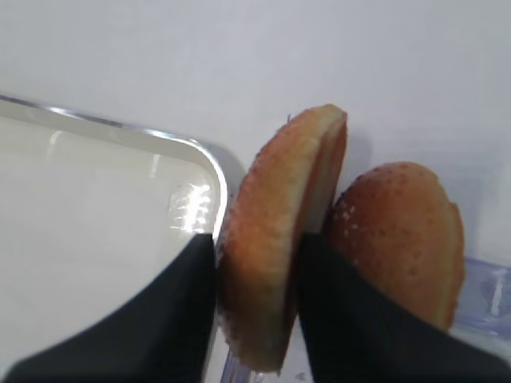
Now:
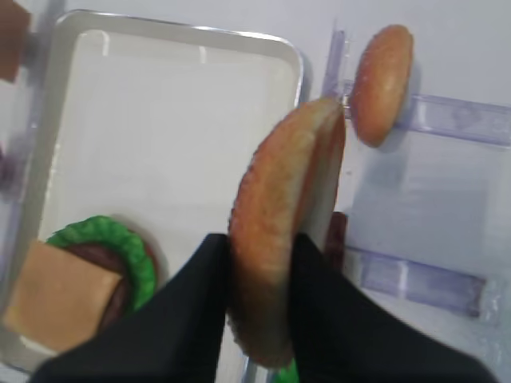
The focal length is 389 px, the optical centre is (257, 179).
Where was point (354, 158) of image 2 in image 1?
hidden
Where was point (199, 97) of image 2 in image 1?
[47, 219]
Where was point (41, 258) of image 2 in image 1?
out of view
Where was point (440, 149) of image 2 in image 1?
hidden
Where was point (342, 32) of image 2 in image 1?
hidden
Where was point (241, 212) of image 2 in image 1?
moved
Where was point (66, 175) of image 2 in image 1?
out of view
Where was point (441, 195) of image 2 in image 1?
out of view
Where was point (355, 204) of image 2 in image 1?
out of view
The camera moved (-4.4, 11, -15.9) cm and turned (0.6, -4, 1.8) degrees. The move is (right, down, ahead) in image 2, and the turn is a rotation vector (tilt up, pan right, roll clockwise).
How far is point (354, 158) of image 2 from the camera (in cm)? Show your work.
Match in image 1: hidden, so can't triangulate
Depth by eye ≈ 36.1 cm
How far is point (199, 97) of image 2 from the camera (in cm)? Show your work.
Match in image 1: (47, 219)
Lens distortion: small
With the camera's turn undone = (47, 219) rotated by (-0.6, 4, -1.8) degrees = (82, 228)
Parallax in y = 228 − 97 = 131 px
Pixels from centre = 228 − 179 = 49 px
Depth = (focal length × move down − pixels from centre × move ahead) / parallax = (389 × 11 − 49 × (-15.9)) / 131 = (4279 − (-779.1)) / 131 = 5058.1 / 131 = 38.6 cm
